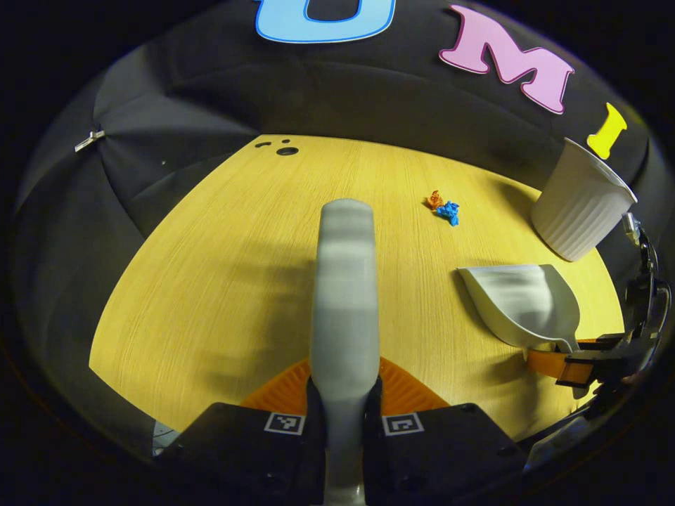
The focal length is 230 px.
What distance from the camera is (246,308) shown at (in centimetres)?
23.3

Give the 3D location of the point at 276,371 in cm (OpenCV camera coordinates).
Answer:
(-6.1, 13.3, 18.9)

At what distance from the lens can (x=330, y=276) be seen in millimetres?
131

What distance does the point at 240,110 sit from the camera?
454mm

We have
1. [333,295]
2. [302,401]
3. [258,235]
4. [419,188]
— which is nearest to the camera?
[302,401]

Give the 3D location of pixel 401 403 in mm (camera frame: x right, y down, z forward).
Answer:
(30, 81, 81)

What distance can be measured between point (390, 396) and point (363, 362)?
1.03 inches

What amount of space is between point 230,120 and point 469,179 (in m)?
0.667

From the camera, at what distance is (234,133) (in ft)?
1.696

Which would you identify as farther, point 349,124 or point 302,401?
point 349,124

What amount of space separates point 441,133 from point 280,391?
64.7 cm

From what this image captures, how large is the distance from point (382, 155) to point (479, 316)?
0.457 metres

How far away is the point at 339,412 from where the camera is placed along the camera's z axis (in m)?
0.088

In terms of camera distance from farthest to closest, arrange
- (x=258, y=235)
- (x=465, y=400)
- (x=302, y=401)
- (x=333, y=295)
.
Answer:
(x=258, y=235) → (x=465, y=400) → (x=333, y=295) → (x=302, y=401)

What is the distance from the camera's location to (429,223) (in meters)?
0.348

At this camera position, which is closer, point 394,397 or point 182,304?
point 394,397

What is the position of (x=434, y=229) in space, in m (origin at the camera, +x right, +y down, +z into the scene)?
(0.157, -0.044, 0.340)

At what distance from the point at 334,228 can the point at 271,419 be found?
0.130 m

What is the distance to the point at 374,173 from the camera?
43.7 centimetres

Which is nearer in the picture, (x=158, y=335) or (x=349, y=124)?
(x=158, y=335)

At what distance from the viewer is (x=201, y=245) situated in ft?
0.949

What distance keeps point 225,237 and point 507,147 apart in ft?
2.298

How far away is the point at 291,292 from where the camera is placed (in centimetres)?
25.2
